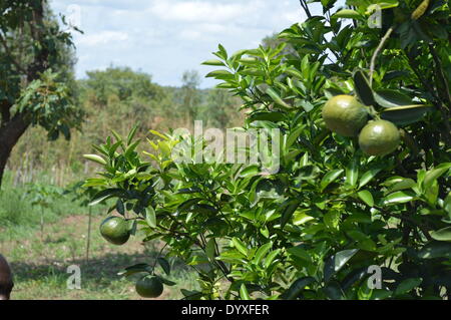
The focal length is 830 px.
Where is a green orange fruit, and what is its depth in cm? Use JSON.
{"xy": [345, 115], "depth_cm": 124.0}
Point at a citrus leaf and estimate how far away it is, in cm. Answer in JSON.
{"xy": [405, 113], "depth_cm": 128.9}
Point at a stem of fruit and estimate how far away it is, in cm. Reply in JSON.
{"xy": [379, 51], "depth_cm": 134.1}
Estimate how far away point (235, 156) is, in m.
1.544
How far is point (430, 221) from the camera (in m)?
1.413
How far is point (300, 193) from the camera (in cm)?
141.8
